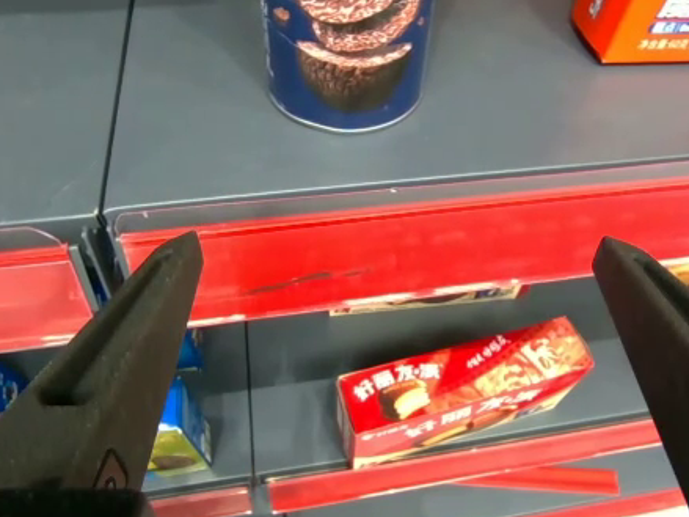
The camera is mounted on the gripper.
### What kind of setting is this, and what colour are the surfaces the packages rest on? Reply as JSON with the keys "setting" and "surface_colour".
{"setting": "store shelves", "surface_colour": "dark grey"}

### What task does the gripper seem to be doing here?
It seems to be picking up or placing packaged goods on store shelves.

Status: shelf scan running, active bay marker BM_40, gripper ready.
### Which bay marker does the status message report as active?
The active bay marker is BM_40.

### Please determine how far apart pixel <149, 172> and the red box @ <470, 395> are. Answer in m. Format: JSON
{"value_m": 0.345}

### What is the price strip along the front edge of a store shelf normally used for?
It is normally used to hold price tags or product labels.

